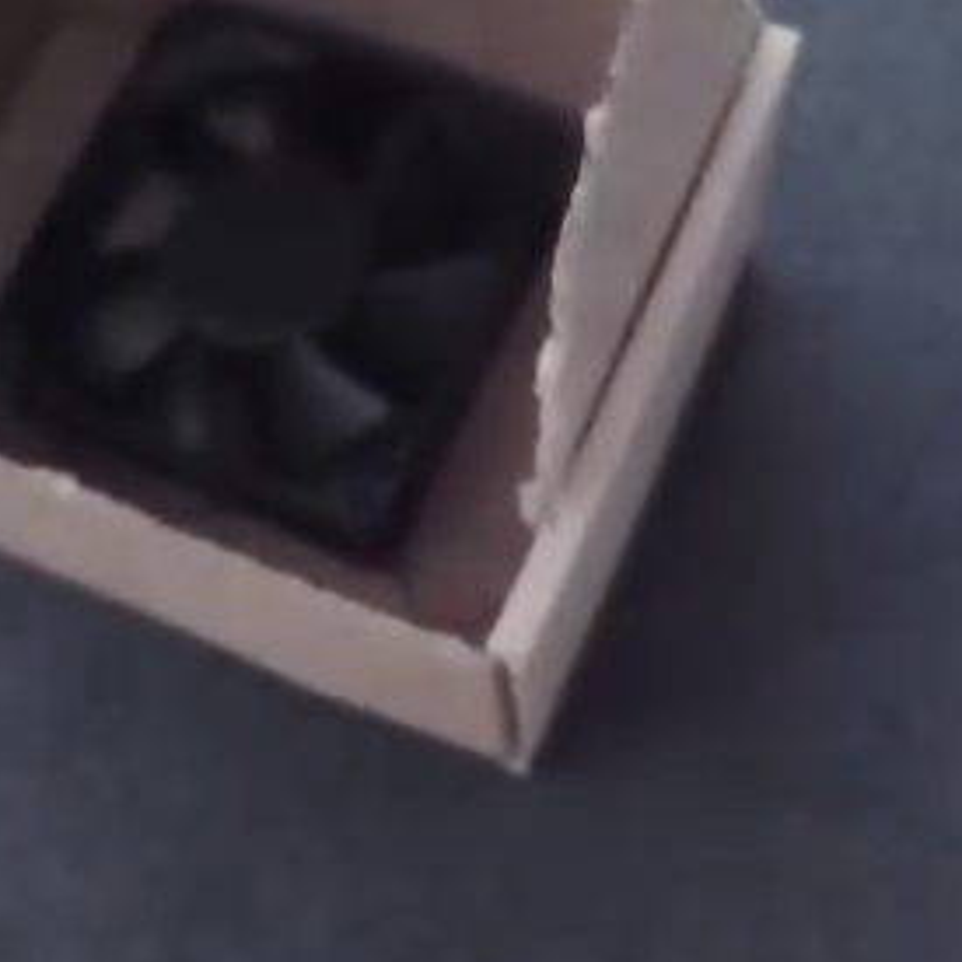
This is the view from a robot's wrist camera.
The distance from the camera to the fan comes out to 38 cm.
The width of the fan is 9 cm.
